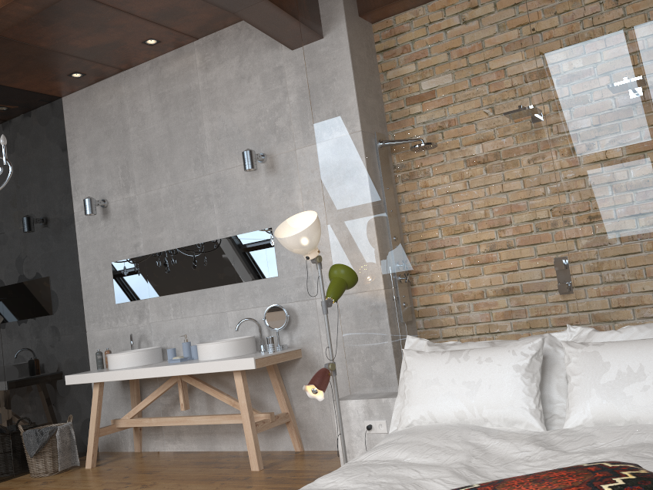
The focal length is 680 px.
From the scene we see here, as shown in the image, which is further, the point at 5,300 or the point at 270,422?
the point at 5,300

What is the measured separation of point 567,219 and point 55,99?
5068mm

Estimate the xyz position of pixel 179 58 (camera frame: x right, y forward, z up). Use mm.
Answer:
(-1238, 5777, 1571)

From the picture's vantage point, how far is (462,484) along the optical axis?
233 cm

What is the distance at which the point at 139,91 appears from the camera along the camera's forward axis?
6037 millimetres

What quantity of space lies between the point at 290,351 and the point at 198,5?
2641mm

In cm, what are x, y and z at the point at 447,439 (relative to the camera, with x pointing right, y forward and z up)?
(51, 286, -82)

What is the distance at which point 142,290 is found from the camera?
601 centimetres

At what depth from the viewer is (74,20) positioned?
16.5ft

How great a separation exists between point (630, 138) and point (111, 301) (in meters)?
4.64

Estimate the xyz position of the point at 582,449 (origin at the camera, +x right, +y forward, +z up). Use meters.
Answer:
(0.97, 2.57, -0.77)

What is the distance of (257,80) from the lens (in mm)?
5329

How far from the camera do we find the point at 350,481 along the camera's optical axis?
8.24 ft

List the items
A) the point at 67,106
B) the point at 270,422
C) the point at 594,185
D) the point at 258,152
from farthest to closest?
the point at 67,106, the point at 258,152, the point at 270,422, the point at 594,185

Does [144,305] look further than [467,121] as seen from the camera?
Yes

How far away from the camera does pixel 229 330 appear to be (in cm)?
549

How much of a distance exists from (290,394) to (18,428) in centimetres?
239

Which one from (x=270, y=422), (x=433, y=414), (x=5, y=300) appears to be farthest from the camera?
(x=5, y=300)

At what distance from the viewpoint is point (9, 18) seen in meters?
4.41

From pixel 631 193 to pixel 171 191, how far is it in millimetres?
3788

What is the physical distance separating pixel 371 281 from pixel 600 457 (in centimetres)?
194

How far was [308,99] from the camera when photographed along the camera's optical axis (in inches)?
200

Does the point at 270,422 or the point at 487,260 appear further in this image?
the point at 270,422
